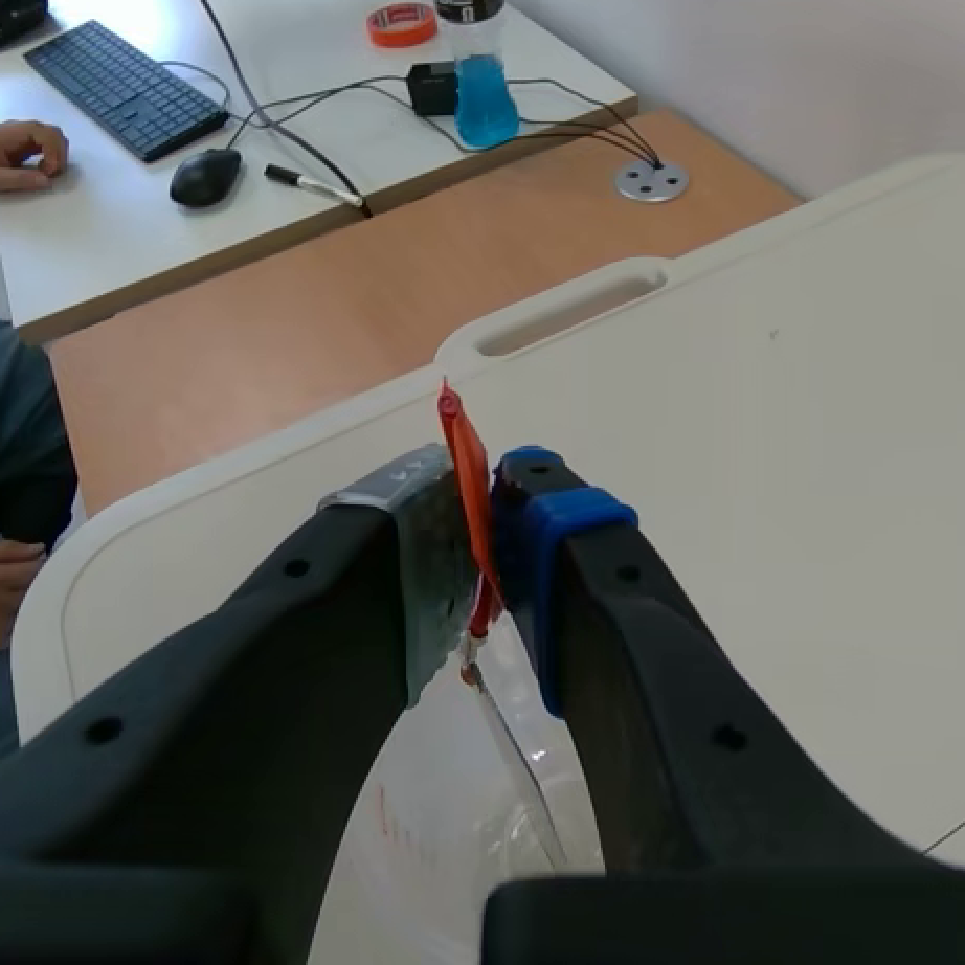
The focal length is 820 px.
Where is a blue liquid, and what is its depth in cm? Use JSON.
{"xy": [486, 111], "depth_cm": 88.8}
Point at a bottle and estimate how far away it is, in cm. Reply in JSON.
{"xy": [482, 24], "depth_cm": 81.7}
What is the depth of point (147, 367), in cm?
73.2
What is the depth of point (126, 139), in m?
0.943
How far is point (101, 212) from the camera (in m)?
0.873
